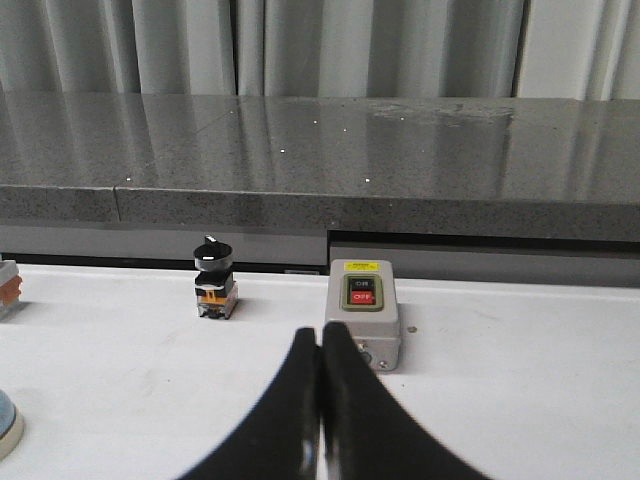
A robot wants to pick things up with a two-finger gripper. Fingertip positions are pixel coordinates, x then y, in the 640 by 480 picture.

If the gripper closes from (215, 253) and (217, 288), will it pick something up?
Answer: Yes

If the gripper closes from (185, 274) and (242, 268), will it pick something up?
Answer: Yes

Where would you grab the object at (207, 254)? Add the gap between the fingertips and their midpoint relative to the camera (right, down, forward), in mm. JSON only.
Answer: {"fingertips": [[183, 274], [245, 267]], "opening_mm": 55, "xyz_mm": [-93, 39, 450]}

